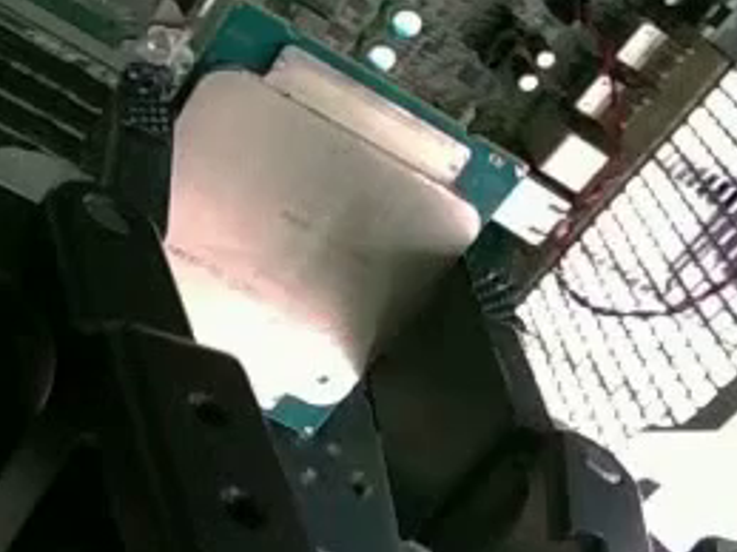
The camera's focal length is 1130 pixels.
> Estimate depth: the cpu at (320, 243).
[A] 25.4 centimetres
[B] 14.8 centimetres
B
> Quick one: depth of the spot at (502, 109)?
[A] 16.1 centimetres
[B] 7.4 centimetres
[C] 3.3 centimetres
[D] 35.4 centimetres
D
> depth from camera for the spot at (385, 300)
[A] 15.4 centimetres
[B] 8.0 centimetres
A
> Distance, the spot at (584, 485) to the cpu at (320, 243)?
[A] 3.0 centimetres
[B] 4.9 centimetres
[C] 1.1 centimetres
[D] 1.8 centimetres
B
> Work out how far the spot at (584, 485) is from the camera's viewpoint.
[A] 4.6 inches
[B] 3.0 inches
A
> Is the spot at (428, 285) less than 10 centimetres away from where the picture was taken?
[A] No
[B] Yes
A
